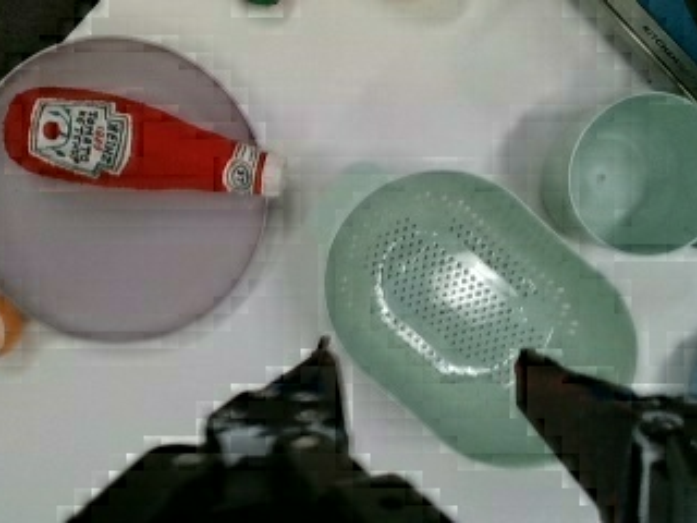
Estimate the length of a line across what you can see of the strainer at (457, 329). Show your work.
Real size ~ 17.9 cm
Opposite edges: (396, 398), (549, 228)
Size in the image = sqrt((549 - 396)**2 + (398 - 228)**2) = 229 px
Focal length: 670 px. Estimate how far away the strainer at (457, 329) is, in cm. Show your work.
Distance from the camera = focal length * real size / size in the image = 670 * 17.9 / 229 = 52.4 cm
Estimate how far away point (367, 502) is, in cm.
8.5
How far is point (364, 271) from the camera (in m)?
0.540
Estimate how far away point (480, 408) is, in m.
0.535
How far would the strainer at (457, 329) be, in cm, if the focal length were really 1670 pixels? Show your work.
Distance from the camera = focal length * real size / size in the image = 1670 * 17.9 / 229 = 130.5 cm
